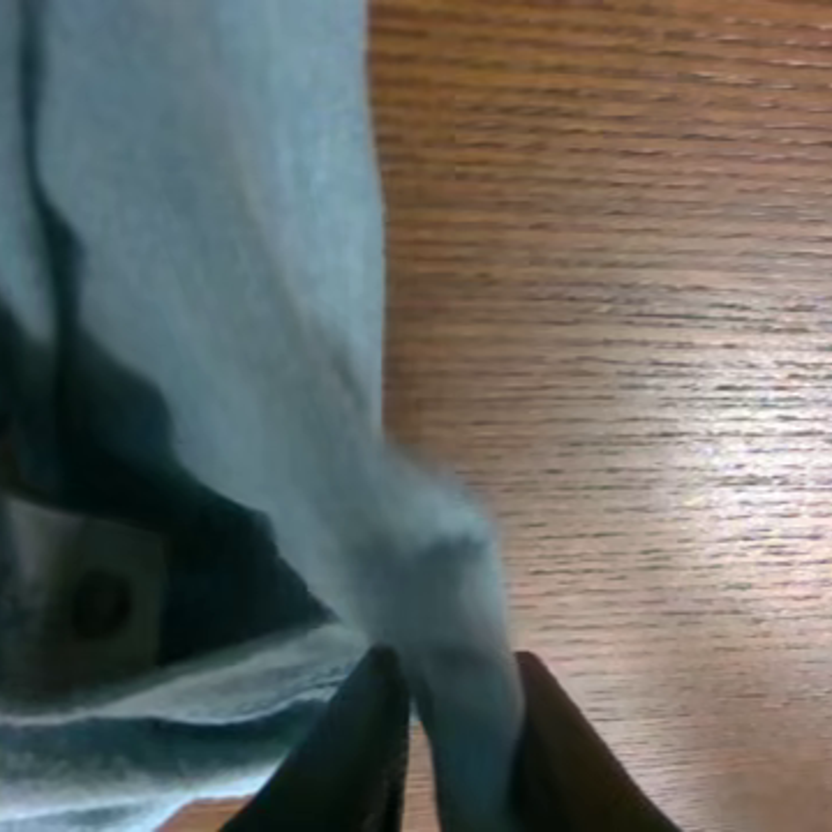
1. How much approach distance remains between the fingertips and the fabric at (52, 220)? In meters, please.
Approximately 0.015 metres
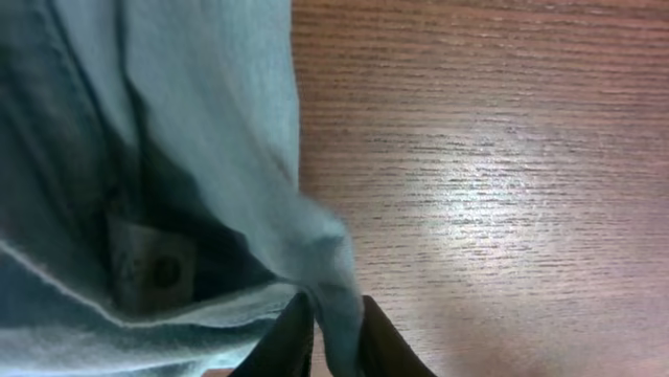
2. How much approach distance remains between the fingertips and the fabric at (150, 127)? In meters, please.
Approximately 0.014 metres
